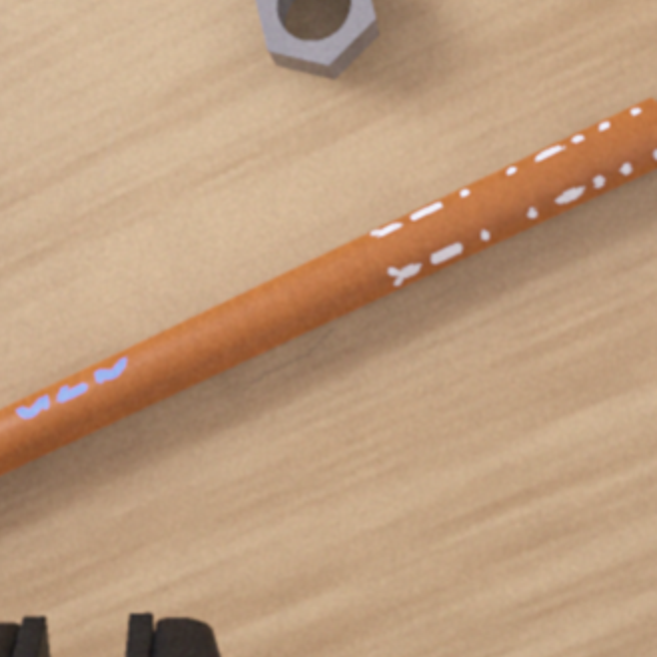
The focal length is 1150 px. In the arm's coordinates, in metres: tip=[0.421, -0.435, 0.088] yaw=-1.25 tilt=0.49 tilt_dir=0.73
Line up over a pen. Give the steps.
Pen: pixel (246, 326)
Going straight down, the gripper lands at: (234, 549)
Offset right in the picture ≈ 0.004 m
Offset up in the picture ≈ 0.027 m
Picture right, in the arm's axes = (cos(yaw), sin(yaw)) = (cos(-1.25), sin(-1.25)) = (0.315, -0.949)
Picture up, in the arm's axes = (-sin(yaw), cos(yaw)) = (0.949, 0.315)
Move = offset right · picture right + offset up · picture up = 0.004 · (0.315, -0.949) + 0.027 · (0.949, 0.315) = (0.027, 0.005) m
Target = tip + move = (0.421, -0.435) + (0.027, 0.005) = (0.448, -0.430) m
Distance to move = √(0.027² + 0.005²) = 0.027 m
Lined up already (within 0.02 m)? 0.027 ≥ 0.02, so no
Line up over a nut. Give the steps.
Nut: pixel (322, 52)
Going straight down, the gripper lands at: (234, 549)
Offset right in the picture ≈ 0.014 m
Offset up in the picture ≈ 0.059 m
Picture right, in the arm's axes = (cos(yaw), sin(yaw)) = (cos(-1.25), sin(-1.25)) = (0.315, -0.949)
Picture up, in the arm's axes = (-sin(yaw), cos(yaw)) = (0.949, 0.315)
Move = offset right · picture right + offset up · picture up = 0.014 · (0.315, -0.949) + 0.059 · (0.949, 0.315) = (0.060, 0.005) m
Target = tip + move = (0.421, -0.435) + (0.060, 0.005) = (0.481, -0.430) m
Distance to move = √(0.060² + 0.005²) = 0.060 m
Lined up already (within 0.02 m)? 0.060 ≥ 0.02, so no
